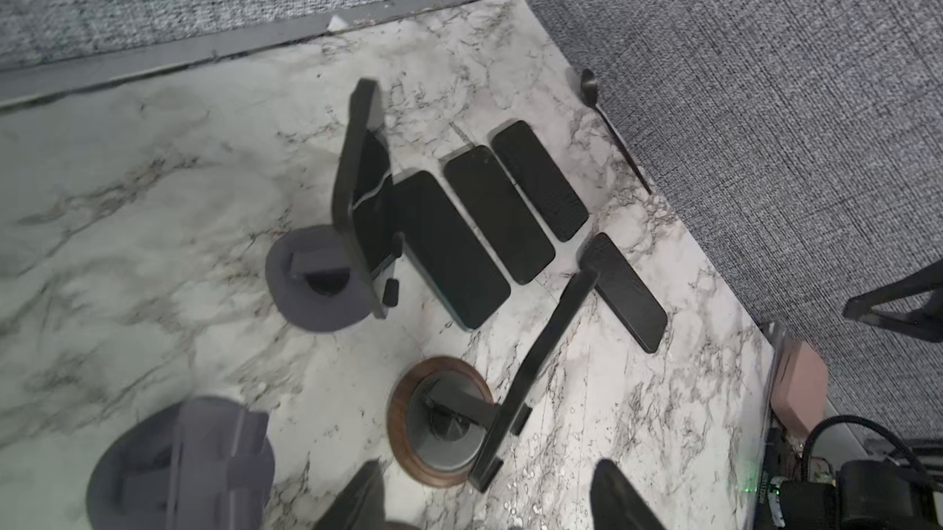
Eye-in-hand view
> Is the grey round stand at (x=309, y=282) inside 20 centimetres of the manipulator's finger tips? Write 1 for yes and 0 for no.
0
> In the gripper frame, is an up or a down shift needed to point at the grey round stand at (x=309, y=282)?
down
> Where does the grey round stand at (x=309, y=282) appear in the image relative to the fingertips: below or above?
above
